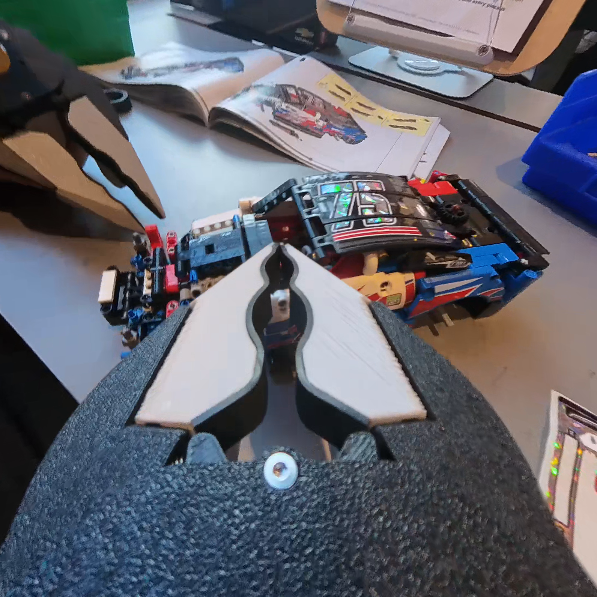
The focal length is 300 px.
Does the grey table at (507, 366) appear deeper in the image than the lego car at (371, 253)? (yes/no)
yes
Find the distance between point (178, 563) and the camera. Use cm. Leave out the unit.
4.4
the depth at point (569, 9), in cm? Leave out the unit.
35.5
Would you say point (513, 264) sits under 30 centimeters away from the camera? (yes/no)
yes
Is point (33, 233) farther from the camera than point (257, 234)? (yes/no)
yes
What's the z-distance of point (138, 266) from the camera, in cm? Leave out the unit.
20.8
